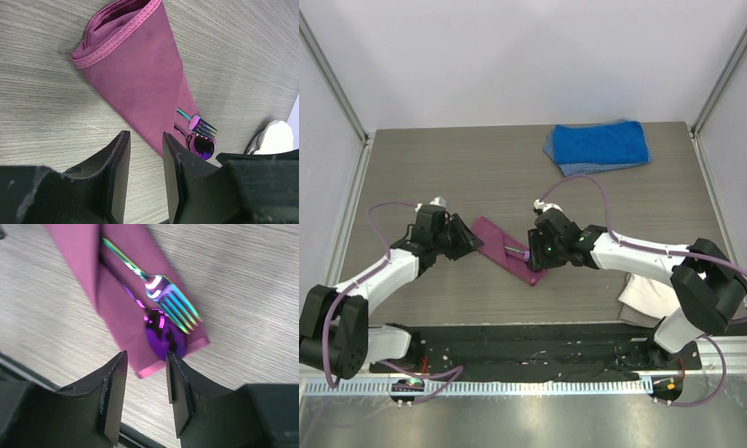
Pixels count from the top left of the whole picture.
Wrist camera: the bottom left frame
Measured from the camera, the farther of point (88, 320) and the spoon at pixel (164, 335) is point (88, 320).
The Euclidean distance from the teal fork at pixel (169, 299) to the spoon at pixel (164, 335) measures 3 centimeters.
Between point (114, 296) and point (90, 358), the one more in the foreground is point (114, 296).
